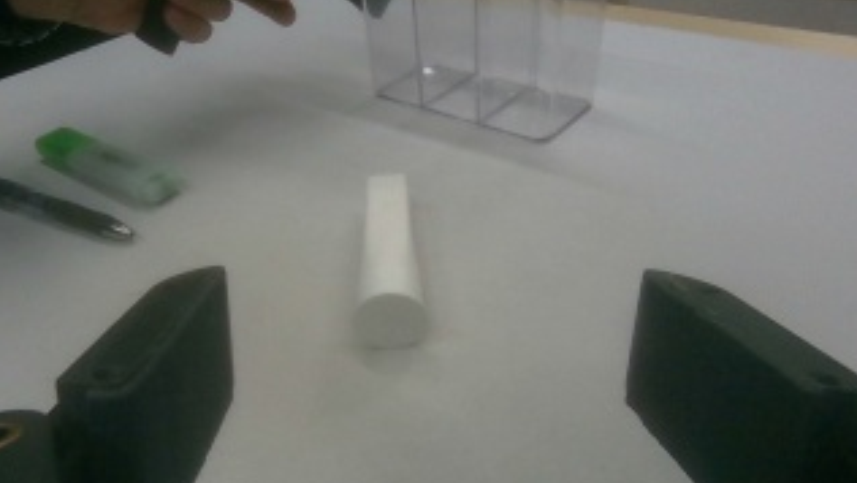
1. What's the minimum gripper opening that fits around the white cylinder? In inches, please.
Approximately 0.8 in.
